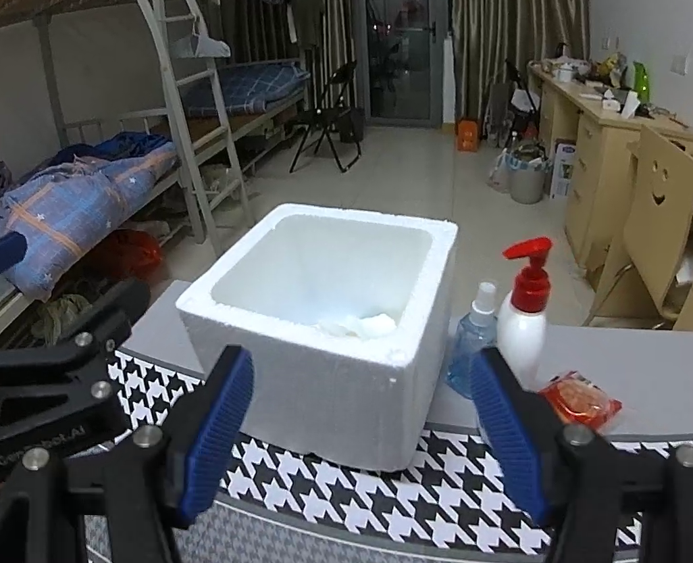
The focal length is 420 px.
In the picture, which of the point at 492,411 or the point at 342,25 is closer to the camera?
the point at 492,411

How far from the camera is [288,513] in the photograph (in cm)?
30.8

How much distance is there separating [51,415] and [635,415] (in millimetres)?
466

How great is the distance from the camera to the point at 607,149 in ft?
4.531

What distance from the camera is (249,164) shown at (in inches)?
111.91

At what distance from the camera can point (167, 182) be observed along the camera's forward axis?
1805 mm

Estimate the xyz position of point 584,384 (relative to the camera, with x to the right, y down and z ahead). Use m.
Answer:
(0.238, 0.109, 0.361)

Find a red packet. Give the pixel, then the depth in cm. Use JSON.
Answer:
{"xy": [580, 397], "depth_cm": 34.7}

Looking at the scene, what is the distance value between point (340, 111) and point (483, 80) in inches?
51.72

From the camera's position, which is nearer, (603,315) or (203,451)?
(203,451)

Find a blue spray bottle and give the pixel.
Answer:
(472,339)

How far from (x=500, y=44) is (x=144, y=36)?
2.897m

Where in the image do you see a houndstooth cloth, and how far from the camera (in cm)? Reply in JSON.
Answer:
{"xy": [428, 487], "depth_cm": 32.1}

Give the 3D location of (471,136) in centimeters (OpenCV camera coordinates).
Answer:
(100.0, -114.8, 305.6)

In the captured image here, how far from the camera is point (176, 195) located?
2339mm

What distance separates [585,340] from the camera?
43.5cm

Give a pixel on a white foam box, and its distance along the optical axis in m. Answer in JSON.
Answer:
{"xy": [340, 379], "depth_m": 0.257}

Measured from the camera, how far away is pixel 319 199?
2.538 m

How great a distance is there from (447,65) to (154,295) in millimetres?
3070

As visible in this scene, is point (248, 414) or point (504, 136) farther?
point (504, 136)

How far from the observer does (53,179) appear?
3.729 feet
